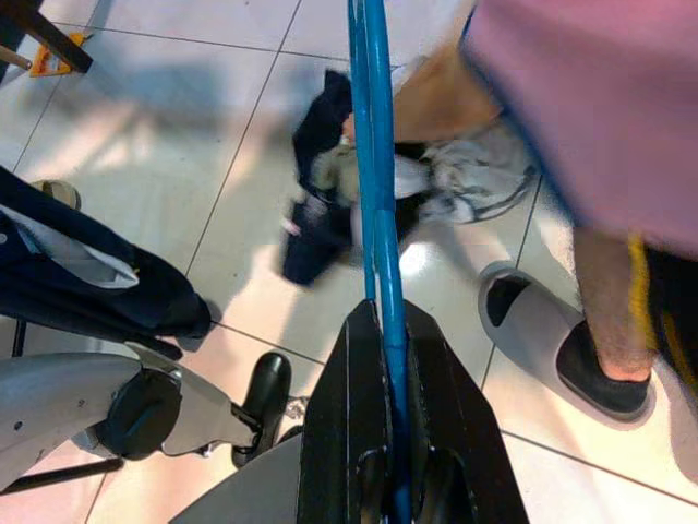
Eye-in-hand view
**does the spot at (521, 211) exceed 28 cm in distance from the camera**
Yes.

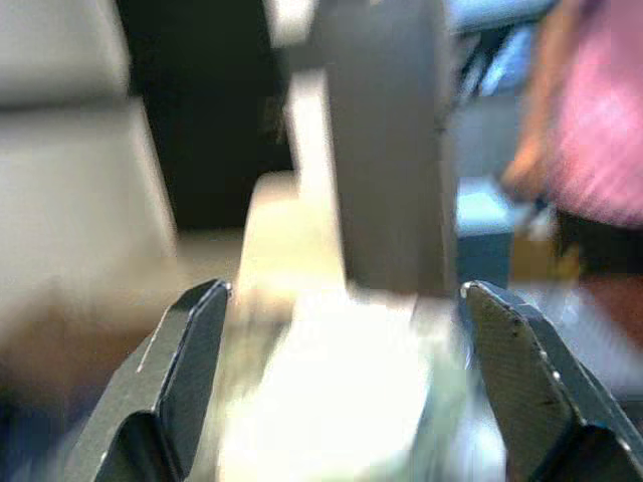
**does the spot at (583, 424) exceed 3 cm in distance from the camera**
Yes.

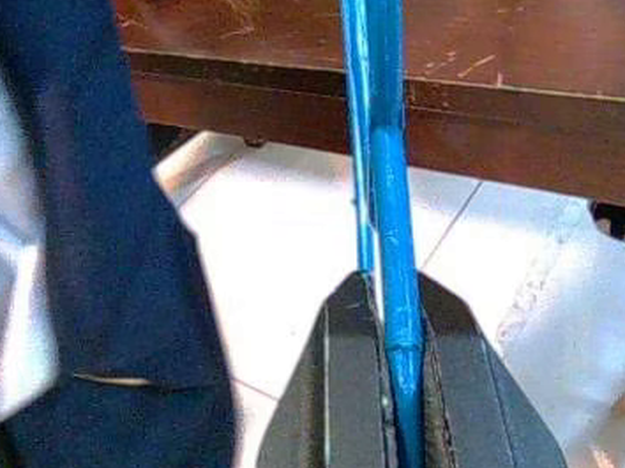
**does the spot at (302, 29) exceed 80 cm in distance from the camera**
No.

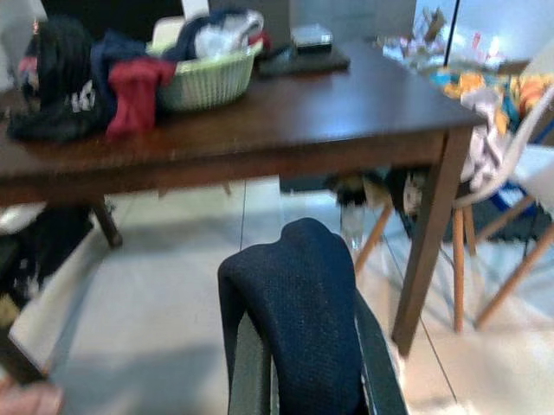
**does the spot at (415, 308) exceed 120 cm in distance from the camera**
No.

